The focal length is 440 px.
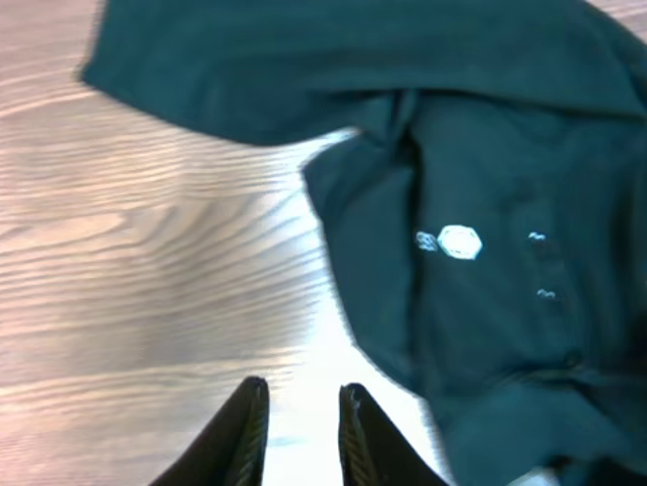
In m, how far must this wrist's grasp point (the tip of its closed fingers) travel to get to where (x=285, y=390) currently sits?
0.265

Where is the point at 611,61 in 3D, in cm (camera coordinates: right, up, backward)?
(20.9, 13.2, -32.5)

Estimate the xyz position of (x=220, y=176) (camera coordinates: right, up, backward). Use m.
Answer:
(-0.078, 0.050, -0.327)

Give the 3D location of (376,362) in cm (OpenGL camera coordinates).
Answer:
(4.1, -9.3, -34.2)

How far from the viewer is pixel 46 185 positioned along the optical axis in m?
0.321

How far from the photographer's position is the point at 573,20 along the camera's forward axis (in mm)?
324

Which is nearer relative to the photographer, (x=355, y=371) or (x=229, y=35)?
(x=229, y=35)

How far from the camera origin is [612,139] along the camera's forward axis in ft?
1.097

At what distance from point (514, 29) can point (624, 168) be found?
0.133m

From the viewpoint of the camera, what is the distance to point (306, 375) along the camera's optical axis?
34.5cm

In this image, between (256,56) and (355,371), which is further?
(355,371)

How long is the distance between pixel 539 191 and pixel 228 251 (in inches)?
9.47

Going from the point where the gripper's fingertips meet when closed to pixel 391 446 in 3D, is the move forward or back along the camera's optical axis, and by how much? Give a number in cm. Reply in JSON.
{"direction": "back", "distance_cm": 2.9}

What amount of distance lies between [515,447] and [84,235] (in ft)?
1.211

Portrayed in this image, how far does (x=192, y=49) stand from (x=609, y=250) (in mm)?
350

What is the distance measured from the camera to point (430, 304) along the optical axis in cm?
33.8

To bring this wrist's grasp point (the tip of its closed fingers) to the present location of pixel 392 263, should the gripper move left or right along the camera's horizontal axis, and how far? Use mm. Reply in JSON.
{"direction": "right", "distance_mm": 57}

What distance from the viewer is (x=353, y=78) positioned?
32.0 cm

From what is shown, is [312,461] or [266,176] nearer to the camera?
[266,176]

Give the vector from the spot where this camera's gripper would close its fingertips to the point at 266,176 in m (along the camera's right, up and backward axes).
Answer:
(-0.039, 0.084, -0.234)

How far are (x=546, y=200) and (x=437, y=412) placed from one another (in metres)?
0.182

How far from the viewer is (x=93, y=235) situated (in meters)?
0.326

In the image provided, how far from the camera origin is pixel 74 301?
33.0 cm

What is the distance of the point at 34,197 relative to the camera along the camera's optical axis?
1.053 ft

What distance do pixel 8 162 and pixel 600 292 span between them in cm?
46.3
